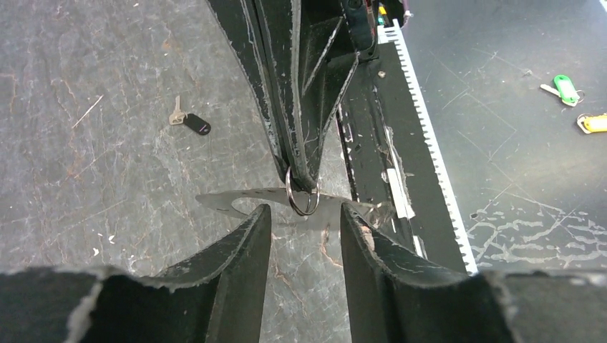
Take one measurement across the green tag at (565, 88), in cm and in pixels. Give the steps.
Real size ~ 4.8 cm
Opposite edges: (558, 75), (573, 102)
Apparent size = sqrt((573 - 558)**2 + (102 - 75)**2) = 31 px
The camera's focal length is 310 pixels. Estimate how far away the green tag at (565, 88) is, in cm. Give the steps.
Depth = focal length * real size / apparent size = 310 * 4.8 / 31 = 48.0 cm
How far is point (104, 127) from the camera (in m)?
0.477
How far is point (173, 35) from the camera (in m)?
0.538
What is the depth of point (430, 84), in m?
0.471
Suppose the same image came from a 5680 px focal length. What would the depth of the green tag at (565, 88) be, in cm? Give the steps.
Depth = focal length * real size / apparent size = 5680 * 4.8 / 31 = 879.5 cm
